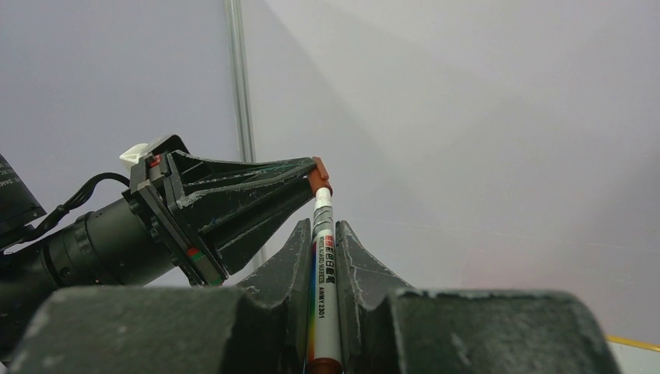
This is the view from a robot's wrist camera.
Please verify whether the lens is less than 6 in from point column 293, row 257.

yes

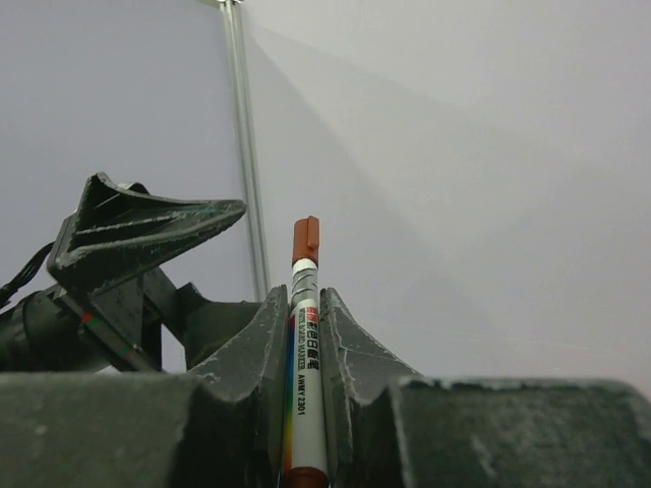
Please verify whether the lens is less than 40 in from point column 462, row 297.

yes

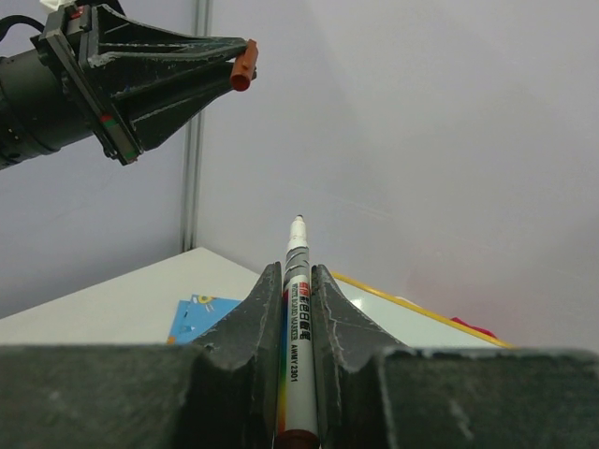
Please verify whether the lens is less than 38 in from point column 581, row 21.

yes

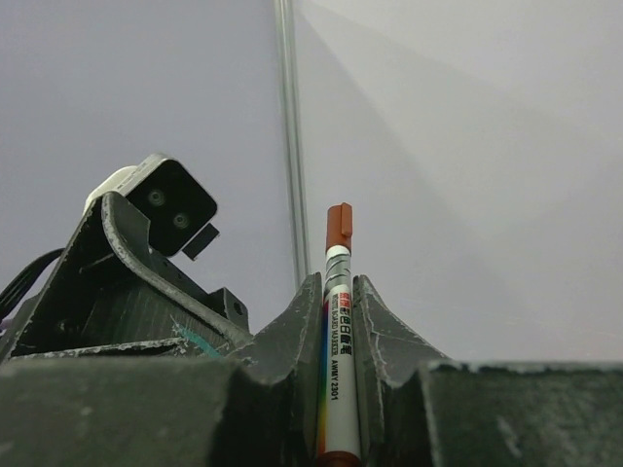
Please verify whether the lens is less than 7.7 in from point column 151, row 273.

yes

